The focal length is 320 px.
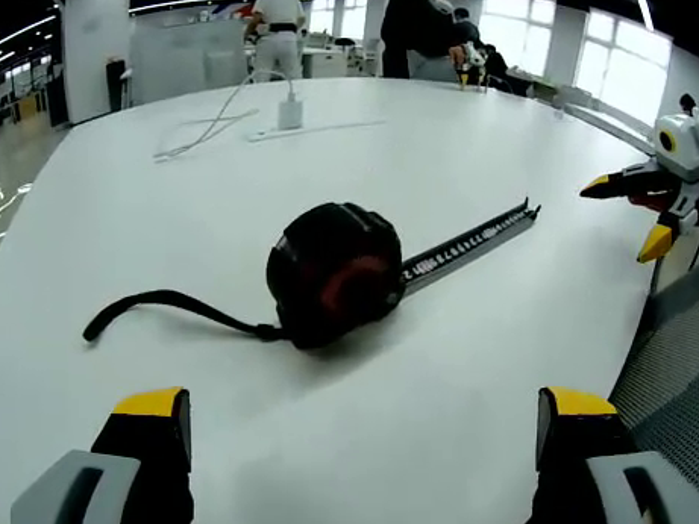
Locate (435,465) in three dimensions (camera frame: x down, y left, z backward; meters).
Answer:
(0.116, -0.046, -0.150)

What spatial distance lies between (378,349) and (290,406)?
72 millimetres

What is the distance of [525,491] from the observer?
132mm

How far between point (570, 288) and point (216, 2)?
7.16 m

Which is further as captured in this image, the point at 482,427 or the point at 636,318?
the point at 636,318

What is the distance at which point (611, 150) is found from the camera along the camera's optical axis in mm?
861

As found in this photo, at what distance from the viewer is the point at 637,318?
233 mm

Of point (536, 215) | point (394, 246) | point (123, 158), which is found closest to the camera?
point (394, 246)

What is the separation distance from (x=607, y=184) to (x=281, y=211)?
368 mm

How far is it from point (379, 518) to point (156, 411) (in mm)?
124

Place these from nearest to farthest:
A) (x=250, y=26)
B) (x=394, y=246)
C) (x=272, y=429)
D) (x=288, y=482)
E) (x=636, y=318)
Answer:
(x=288, y=482) → (x=272, y=429) → (x=394, y=246) → (x=636, y=318) → (x=250, y=26)

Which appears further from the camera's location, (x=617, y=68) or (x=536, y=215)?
(x=617, y=68)

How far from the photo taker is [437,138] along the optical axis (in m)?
0.59

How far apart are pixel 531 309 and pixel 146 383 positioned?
306 millimetres

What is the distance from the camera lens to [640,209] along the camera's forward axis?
1.490ft

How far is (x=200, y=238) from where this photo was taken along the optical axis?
11.60 inches

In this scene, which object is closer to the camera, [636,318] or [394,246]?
[394,246]

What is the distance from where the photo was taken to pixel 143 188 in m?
0.37

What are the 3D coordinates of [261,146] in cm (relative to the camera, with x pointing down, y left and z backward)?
(-18.6, 14.6, -48.5)

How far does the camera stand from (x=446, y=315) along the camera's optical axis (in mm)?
240

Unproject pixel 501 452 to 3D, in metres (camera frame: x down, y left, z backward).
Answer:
(0.117, -0.089, -0.154)

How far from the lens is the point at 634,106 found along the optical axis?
3034 mm

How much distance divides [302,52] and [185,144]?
2638 mm
